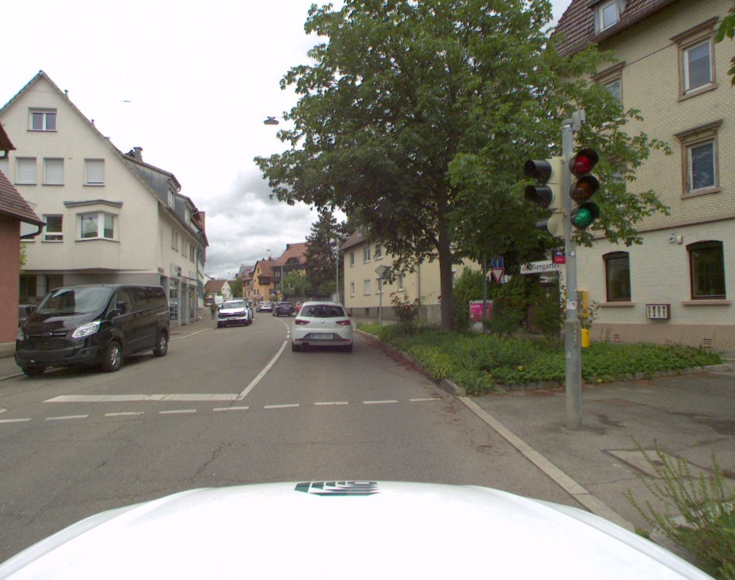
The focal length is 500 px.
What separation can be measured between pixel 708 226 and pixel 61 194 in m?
26.9

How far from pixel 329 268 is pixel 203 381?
49.0m

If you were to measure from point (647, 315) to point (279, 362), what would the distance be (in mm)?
14014

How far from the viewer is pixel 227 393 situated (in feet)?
25.1

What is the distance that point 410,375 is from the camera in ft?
32.0

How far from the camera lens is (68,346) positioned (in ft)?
31.4

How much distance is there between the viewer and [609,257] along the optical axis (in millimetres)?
20147

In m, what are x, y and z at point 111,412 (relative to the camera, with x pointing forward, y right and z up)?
(6.41, -3.41, -1.60)

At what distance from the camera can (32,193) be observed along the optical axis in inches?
915

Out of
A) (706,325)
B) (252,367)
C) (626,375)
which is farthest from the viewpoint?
(706,325)

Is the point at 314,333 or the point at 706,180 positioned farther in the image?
the point at 706,180

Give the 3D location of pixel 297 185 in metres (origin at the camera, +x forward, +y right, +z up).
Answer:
(12.82, -1.85, 2.65)

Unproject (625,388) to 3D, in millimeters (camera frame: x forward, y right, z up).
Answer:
(8335, 4039, -1542)

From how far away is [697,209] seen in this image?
17.3m

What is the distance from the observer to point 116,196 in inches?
945

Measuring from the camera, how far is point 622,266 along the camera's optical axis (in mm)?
19837

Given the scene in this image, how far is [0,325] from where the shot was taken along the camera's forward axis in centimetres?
1311

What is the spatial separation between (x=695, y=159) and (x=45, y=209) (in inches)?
1070

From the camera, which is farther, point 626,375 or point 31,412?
point 626,375

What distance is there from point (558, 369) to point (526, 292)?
16310mm

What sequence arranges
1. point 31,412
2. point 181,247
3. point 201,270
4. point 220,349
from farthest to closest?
point 201,270 > point 181,247 > point 220,349 > point 31,412

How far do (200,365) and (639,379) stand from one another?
873 centimetres

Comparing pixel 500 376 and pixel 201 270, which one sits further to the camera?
pixel 201 270
